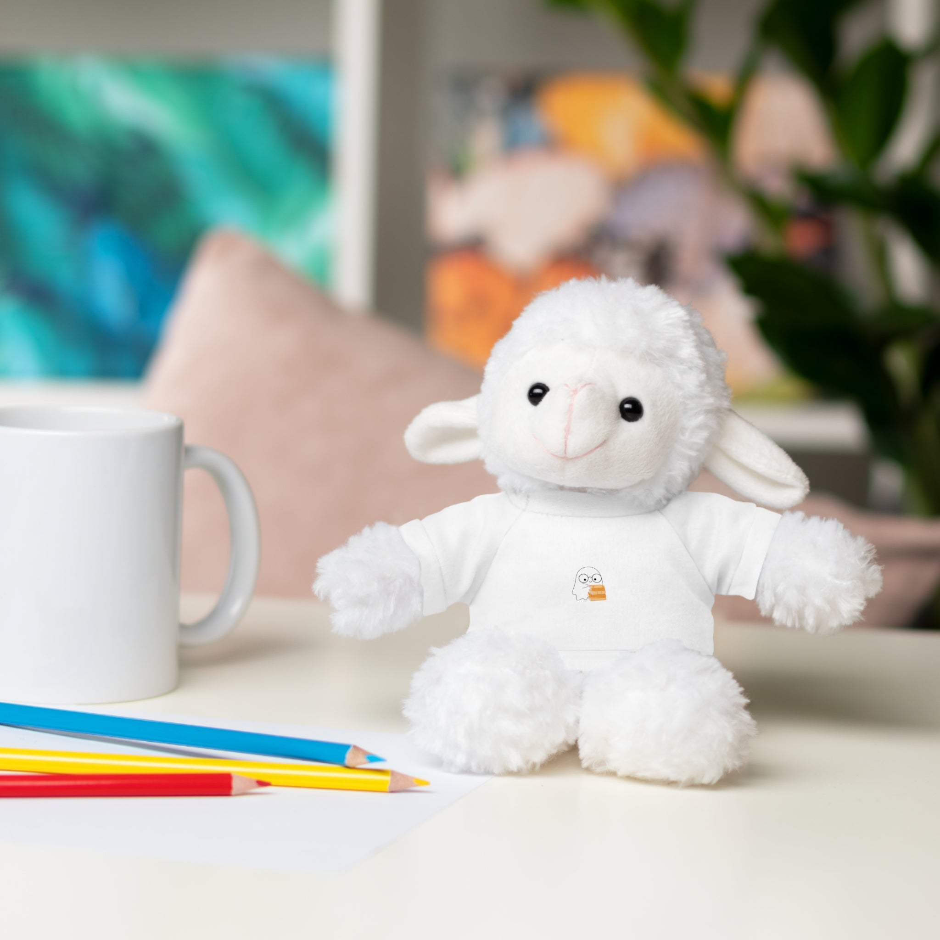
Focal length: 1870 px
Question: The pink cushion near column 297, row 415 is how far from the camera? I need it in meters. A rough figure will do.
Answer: 1.19 meters

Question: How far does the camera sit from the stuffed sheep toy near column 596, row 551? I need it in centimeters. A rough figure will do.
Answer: 71 centimeters

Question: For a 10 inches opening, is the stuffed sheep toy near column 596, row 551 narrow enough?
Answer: yes

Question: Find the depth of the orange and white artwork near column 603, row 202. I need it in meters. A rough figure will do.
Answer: 2.05 meters

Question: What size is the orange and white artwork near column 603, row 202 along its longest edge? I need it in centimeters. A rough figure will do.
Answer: 42 centimeters

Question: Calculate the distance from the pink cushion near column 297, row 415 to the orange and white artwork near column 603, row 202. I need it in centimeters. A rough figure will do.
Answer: 94 centimeters

